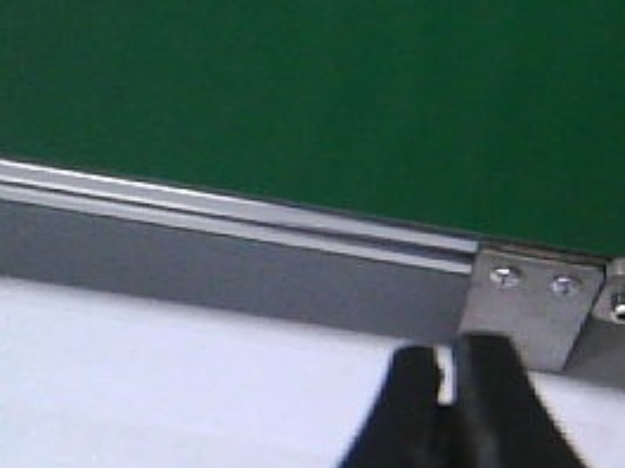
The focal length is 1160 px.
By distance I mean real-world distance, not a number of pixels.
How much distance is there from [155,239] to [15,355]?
6.3 cm

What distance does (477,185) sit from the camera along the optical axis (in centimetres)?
30.0

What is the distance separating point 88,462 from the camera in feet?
1.111

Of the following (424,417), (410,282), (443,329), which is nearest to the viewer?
(424,417)

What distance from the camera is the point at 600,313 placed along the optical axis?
0.995 feet

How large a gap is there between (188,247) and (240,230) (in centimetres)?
2.1

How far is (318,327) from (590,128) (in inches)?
4.09

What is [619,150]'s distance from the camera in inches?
11.99

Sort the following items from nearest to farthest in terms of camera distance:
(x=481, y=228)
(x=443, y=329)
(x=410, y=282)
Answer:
(x=481, y=228), (x=410, y=282), (x=443, y=329)

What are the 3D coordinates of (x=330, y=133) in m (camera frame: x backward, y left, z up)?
(-0.307, -0.005, 0.026)

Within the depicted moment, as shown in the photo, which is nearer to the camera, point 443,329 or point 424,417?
point 424,417

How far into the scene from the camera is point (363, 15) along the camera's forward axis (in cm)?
32.5

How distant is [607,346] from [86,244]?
0.511 ft

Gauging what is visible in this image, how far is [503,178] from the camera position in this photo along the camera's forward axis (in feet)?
0.986

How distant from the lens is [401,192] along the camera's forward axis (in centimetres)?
29.8

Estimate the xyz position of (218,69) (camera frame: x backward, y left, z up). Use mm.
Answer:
(-316, 25, 44)

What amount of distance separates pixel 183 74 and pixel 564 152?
10.4 cm

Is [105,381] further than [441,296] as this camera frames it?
Yes

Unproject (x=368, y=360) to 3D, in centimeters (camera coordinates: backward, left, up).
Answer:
(-35.2, -1.7, -3.7)

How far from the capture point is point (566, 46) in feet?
1.052

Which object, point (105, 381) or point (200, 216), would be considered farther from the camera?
point (105, 381)

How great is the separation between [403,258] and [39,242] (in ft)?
0.341

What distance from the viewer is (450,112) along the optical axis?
31.0 cm
